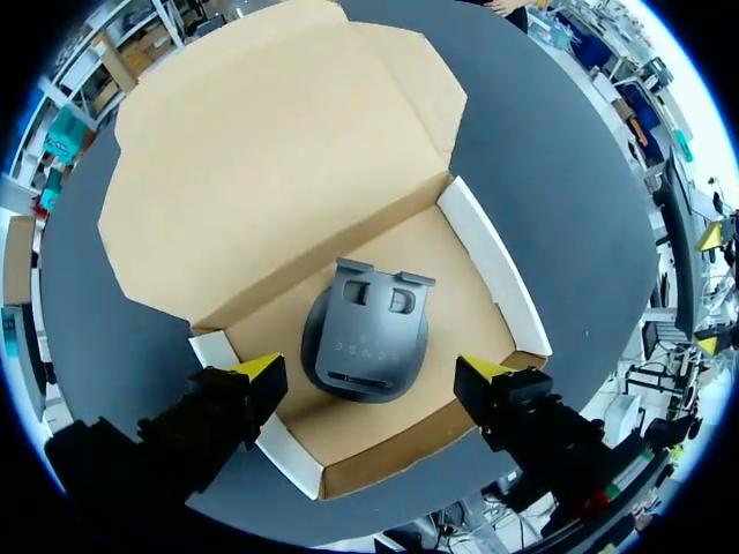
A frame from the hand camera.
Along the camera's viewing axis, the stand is 139 mm out.
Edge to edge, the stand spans 81 mm.
